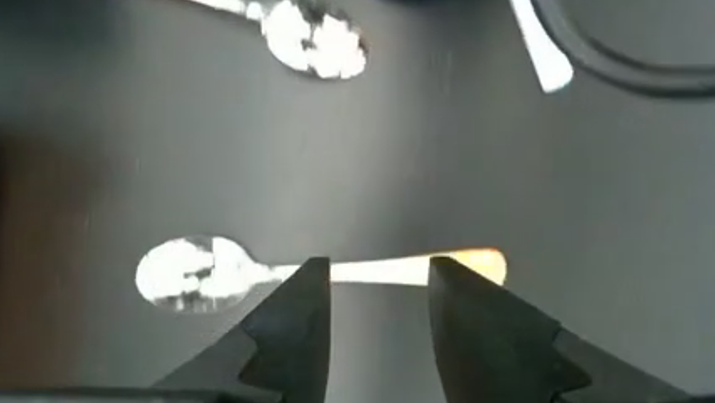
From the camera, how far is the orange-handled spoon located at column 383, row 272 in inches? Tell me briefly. About 10.4 inches.
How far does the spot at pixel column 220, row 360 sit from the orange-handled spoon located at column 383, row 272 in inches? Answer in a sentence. It's about 8.0 inches.
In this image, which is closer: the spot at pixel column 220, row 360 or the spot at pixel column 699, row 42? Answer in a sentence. I'd say the spot at pixel column 220, row 360.
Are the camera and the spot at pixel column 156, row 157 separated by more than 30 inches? No.
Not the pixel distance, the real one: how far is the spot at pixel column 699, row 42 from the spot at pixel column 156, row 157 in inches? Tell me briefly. Somewhere around 10.6 inches.
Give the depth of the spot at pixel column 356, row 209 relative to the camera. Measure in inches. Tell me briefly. Roughly 10.5 inches.
